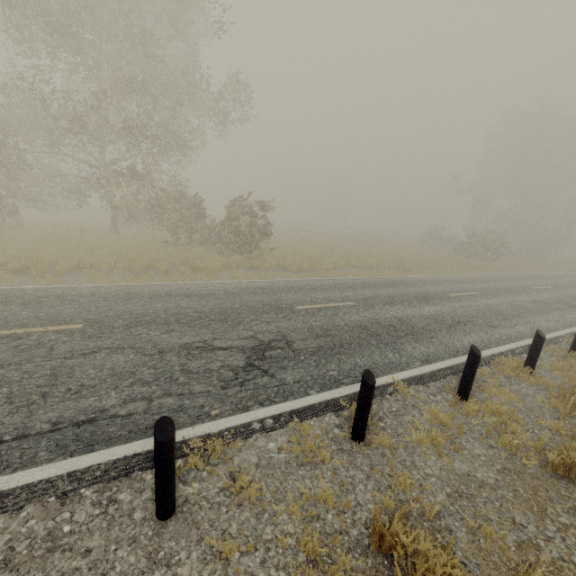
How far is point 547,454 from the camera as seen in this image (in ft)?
14.0

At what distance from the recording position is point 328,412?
15.0 feet

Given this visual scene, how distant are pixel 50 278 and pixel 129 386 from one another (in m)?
7.67

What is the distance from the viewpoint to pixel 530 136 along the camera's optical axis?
3148cm

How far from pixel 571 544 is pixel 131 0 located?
20.9 meters

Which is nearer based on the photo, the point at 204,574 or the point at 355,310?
the point at 204,574

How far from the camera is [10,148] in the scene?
13500 millimetres

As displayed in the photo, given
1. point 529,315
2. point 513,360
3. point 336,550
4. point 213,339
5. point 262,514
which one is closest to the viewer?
point 336,550

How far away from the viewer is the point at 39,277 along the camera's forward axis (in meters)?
9.48

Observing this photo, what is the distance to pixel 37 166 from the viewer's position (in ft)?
51.6

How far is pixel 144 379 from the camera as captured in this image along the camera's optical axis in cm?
460

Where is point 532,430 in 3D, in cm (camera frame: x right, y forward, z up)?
(401, 473, -234)

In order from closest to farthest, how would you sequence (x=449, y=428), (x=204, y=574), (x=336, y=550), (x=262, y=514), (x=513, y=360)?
(x=204, y=574) < (x=336, y=550) < (x=262, y=514) < (x=449, y=428) < (x=513, y=360)

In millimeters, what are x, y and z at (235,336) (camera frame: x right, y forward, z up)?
(-1157, 6328, -1058)

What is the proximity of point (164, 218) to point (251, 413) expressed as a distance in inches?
575

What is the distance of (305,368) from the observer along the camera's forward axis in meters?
5.46

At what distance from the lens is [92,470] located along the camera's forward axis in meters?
3.14

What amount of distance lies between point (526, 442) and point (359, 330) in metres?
3.74

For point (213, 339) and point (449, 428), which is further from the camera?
point (213, 339)

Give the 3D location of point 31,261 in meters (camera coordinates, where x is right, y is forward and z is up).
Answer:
(-8.88, 9.95, 0.92)

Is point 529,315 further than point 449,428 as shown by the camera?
Yes
